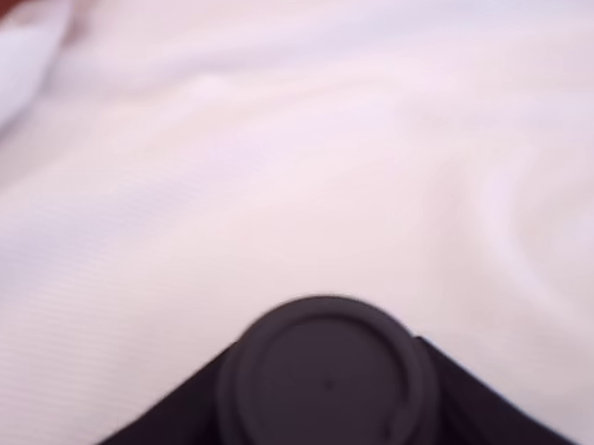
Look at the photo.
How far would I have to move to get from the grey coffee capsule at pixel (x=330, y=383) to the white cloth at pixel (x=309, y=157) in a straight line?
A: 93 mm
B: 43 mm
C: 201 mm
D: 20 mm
A
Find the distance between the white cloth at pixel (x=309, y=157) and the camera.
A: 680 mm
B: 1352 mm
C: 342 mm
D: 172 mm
D
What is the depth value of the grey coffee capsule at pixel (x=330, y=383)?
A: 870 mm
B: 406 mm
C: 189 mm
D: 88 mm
D
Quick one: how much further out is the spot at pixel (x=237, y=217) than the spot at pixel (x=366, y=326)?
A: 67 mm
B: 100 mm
A
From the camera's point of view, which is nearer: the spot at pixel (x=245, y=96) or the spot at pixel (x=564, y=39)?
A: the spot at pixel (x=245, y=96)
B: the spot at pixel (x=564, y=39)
A
